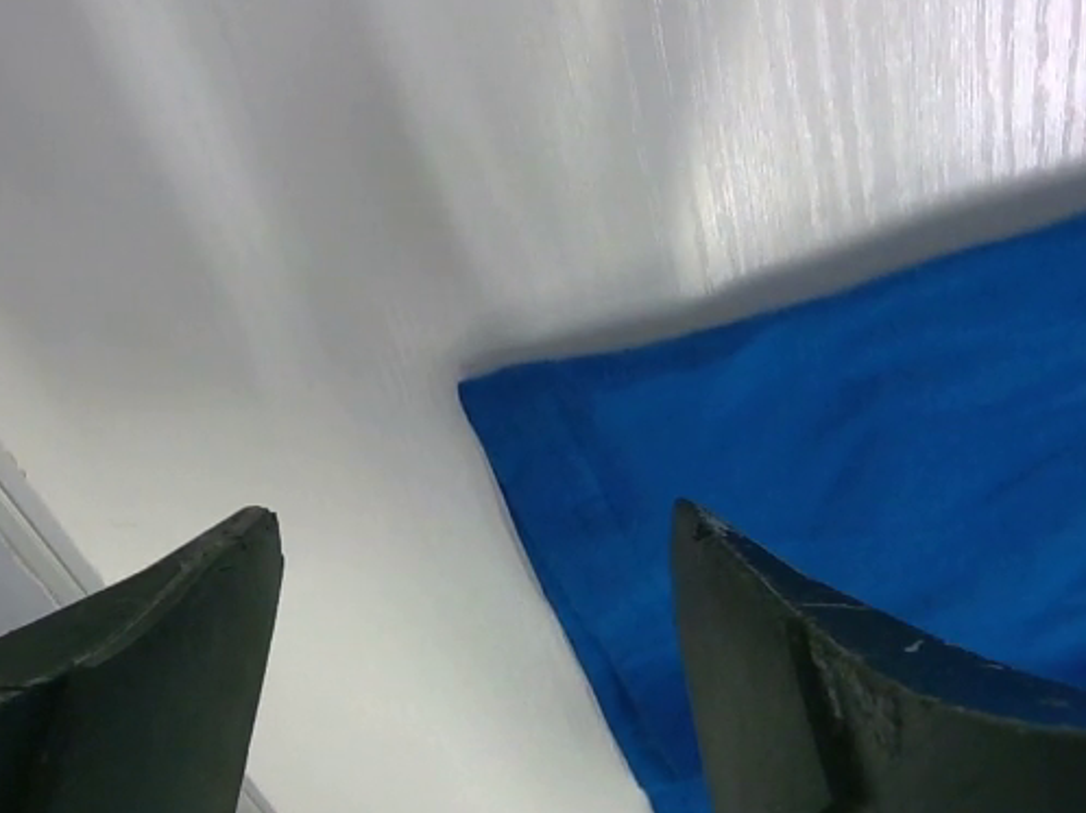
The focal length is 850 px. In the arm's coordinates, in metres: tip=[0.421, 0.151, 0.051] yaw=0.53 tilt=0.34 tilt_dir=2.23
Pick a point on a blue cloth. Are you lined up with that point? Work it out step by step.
Blue cloth: pixel (930, 432)
Spot straight below the gripper: (478, 438)
Gap right in the image: about 0.092 m
Gap up in the image: about 0.002 m
Image right, in the arm's axes = (cos(yaw), sin(yaw)) = (cos(0.53), sin(0.53)) = (0.863, 0.506)
Image up, in the arm's axes = (-sin(yaw), cos(yaw)) = (-0.506, 0.863)
Move = gap right * image right + gap up * image up = 0.092 * (0.863, 0.506) + 0.002 * (-0.506, 0.863) = (0.078, 0.048) m
New position = tip + move = (0.421, 0.151) + (0.078, 0.048) = (0.499, 0.199) m
Length of the move = sqrt(0.078^2 + 0.048^2) = 0.092 m
Lined up (within 0.02 m)? 0.092 >= 0.02, so no
